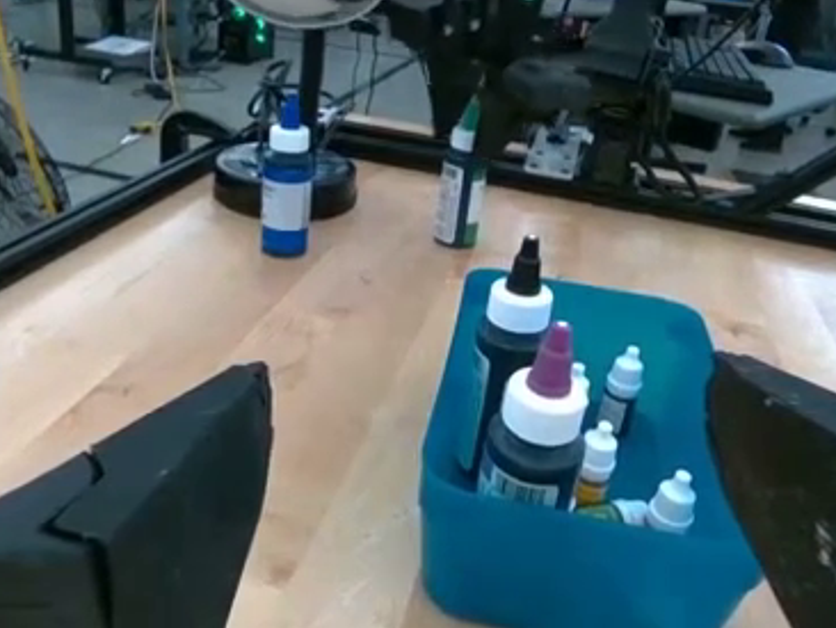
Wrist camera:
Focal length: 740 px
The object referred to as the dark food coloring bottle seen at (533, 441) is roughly 7 cm long.
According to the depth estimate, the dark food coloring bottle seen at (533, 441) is 28 cm from the camera.
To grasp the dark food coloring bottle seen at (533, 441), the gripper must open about 3 cm.
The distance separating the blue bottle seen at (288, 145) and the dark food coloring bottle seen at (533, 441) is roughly 32 cm.
